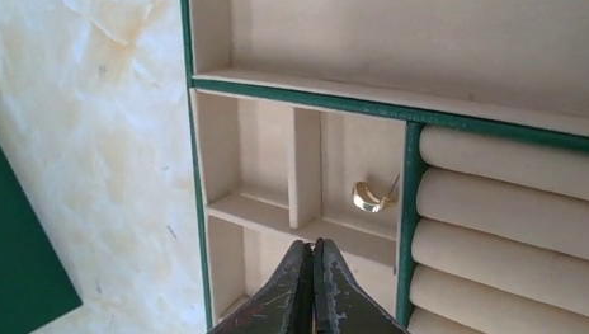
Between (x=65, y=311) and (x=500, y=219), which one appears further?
(x=65, y=311)

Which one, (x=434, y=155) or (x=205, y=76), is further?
(x=205, y=76)

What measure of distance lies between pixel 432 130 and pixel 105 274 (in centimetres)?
23.6

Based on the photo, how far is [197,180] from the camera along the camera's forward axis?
0.208m

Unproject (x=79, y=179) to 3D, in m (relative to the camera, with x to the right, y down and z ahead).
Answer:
(-0.117, 0.007, 0.306)

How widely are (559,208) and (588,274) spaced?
0.73 inches

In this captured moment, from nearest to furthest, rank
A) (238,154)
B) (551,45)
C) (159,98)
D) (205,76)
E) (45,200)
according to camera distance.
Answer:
(551,45) → (205,76) → (238,154) → (159,98) → (45,200)

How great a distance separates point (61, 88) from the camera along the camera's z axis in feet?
0.953

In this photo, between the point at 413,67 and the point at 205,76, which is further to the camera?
the point at 205,76

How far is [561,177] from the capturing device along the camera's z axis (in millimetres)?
130

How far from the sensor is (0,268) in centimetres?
32.4

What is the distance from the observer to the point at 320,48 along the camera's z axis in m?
0.185

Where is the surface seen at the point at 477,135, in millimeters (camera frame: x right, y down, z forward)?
(48, -8, 140)

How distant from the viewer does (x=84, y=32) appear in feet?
0.868

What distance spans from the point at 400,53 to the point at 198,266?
5.80 inches

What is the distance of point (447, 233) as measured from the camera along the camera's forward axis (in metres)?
0.154

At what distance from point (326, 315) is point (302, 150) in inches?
3.85

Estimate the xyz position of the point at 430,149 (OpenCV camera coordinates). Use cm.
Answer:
(3.7, -0.5, 14.7)

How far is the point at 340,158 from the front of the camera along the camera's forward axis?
19.1cm

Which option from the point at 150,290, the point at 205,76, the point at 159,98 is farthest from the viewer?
the point at 150,290

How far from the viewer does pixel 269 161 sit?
0.212 meters

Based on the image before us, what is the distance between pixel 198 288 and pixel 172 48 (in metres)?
0.114

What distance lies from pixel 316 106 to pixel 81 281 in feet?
0.772
